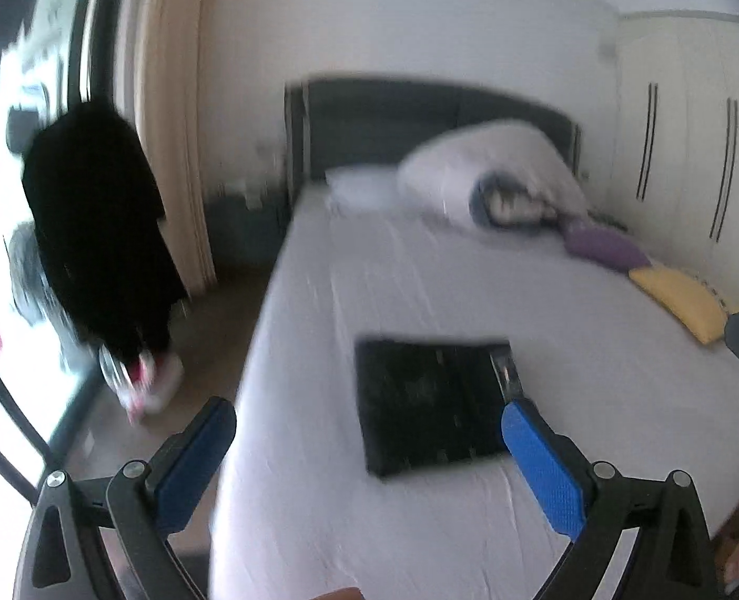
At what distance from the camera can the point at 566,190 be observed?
1.34m

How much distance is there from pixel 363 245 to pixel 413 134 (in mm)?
1186

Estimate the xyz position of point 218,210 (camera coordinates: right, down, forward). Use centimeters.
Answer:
(-87.5, -52.7, 169.0)

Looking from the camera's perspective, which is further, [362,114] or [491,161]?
[362,114]

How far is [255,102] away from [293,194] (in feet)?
2.20

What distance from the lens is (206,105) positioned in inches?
63.00

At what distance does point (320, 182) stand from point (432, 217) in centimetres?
86.0

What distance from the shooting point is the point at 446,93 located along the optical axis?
1.76 m

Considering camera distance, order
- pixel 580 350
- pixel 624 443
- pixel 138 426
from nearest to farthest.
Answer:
pixel 624 443 < pixel 580 350 < pixel 138 426

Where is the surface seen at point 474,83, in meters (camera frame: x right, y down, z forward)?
(0.708, -1.482, 1.764)

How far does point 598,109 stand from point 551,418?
9.049 feet

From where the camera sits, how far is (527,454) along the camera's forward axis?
0.10 metres

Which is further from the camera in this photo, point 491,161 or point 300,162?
point 300,162

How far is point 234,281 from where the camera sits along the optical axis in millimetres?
1967

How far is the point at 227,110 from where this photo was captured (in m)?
1.65

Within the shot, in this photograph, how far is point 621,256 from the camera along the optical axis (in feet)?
3.38

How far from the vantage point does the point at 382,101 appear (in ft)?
5.71

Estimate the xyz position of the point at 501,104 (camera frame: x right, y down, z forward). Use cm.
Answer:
(90.0, -135.0, 180.3)

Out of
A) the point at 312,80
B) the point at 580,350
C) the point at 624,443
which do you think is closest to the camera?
the point at 624,443

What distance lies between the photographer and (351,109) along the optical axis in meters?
1.74

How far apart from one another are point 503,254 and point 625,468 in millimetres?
862

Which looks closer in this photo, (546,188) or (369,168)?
(546,188)

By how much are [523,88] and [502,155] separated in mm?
1177
